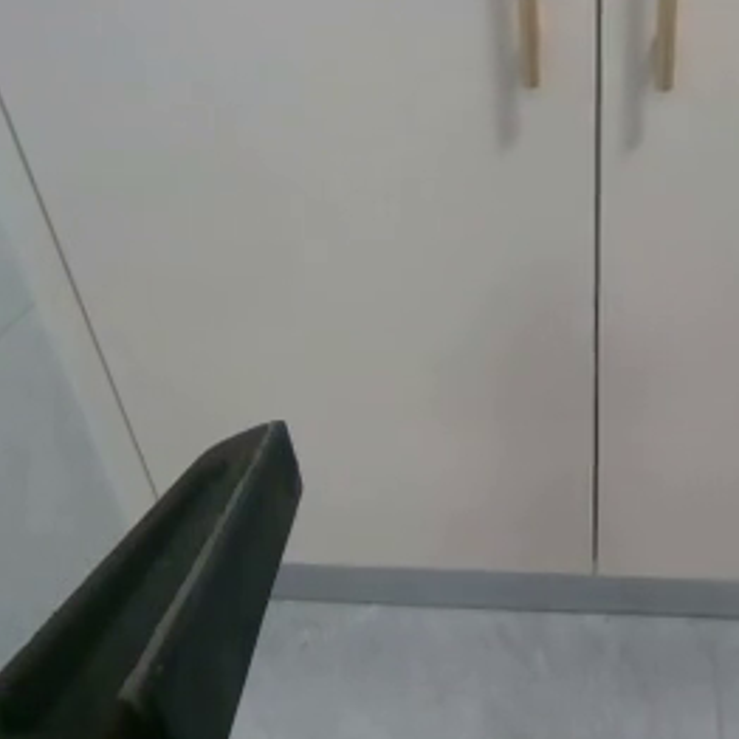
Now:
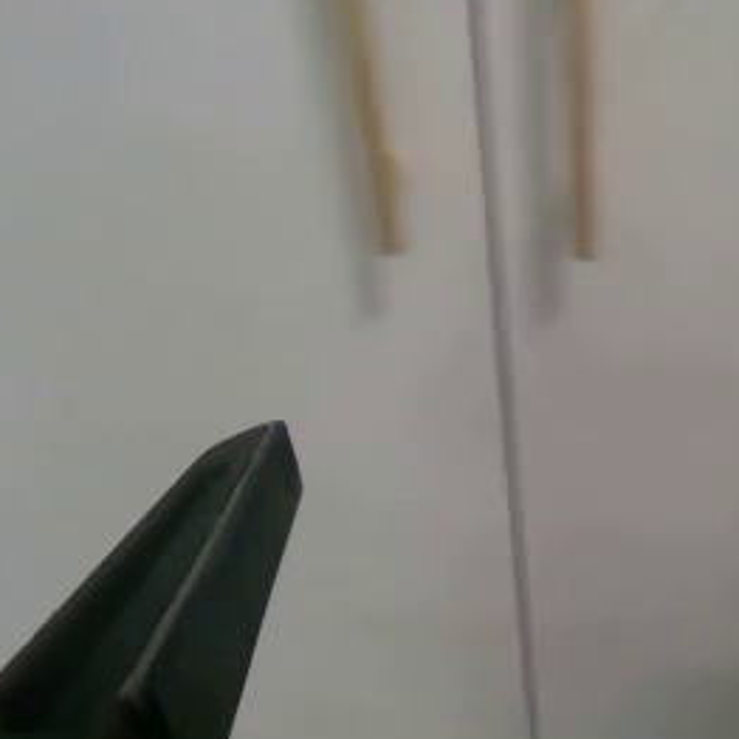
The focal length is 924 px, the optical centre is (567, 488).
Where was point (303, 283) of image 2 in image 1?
[462, 114]
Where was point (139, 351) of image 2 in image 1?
[337, 168]
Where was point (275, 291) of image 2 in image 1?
[441, 120]
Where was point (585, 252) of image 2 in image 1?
[669, 80]
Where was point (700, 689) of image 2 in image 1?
[726, 471]
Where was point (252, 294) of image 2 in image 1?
[425, 122]
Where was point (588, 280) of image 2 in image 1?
[673, 110]
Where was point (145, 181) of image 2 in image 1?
[363, 35]
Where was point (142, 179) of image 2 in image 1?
[361, 32]
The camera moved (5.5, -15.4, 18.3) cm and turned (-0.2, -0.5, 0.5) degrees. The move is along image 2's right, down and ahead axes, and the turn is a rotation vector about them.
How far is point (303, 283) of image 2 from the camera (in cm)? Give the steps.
Match in image 1: (462, 114)
Lens distortion: small
With the camera's turn undone = (462, 114) rotated by (0.2, 0.5, -0.5) degrees = (467, 112)
Shift in y = 112 - 283 = -171 px
Pixels from centre = 112 - 488 = -376 px
Depth = (focal length * move down - pixels from centre * move ahead) / shift = (924 * (-15.4) - (-376) * 18.3) / (-171) = (-14229.6 - (-6880.8)) / (-171) = -7348.8 / (-171) = 43.0 cm
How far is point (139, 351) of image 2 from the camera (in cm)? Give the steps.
Match in image 1: (337, 168)
Lens distortion: small
With the camera's turn undone = (337, 168) rotated by (0.2, 0.5, -0.5) degrees = (342, 167)
Shift in x = 342 - 139 = 203 px
Pixels from centre = 342 - 567 = -225 px
Depth = (focal length * move right - pixels from centre * move ahead) / shift = (924 * 5.5 - (-225) * 18.3) / 203 = (5082 - (-4117.5)) / 203 = 9199.5 / 203 = 45.3 cm
